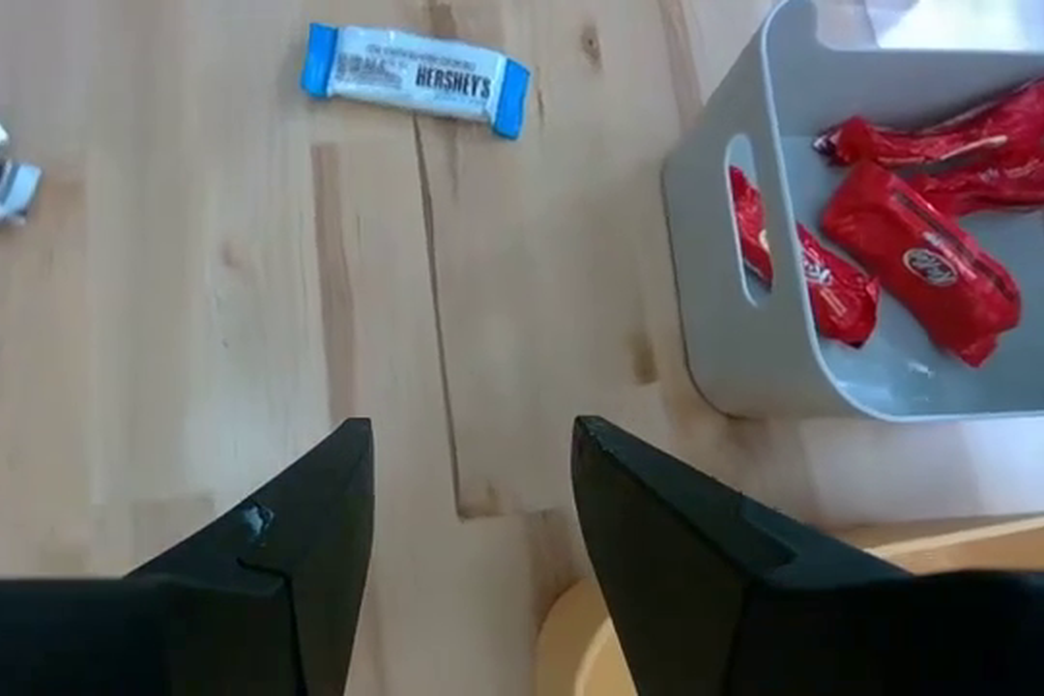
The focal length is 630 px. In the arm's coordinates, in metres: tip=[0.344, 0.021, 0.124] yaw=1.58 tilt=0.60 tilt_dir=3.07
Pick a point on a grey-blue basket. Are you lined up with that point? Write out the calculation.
Grey-blue basket: at (724, 331)
Spot straight below the gripper: (438, 477)
Offset right in the picture ≈ 0.099 m
Offset up in the picture ≈ 0.051 m
Picture right, in the arm's axes = (cos(yaw), sin(yaw)) = (cos(1.58), sin(1.58)) = (-0.009, 1.000)
Picture up, in the arm's axes = (-sin(yaw), cos(yaw)) = (-1.000, -0.009)
Move = offset right × picture right + offset up × picture up = 0.099 × (-0.009, 1.000) + 0.051 × (-1.000, -0.009) = (-0.052, 0.099) m
Goal = tip + move = (0.344, 0.021) + (-0.052, 0.099) = (0.292, 0.120) m
Length of the move = √((-0.052)² + 0.099²) = 0.112 m
Lined up (within 0.02 m)? 0.112 ≥ 0.02, so no
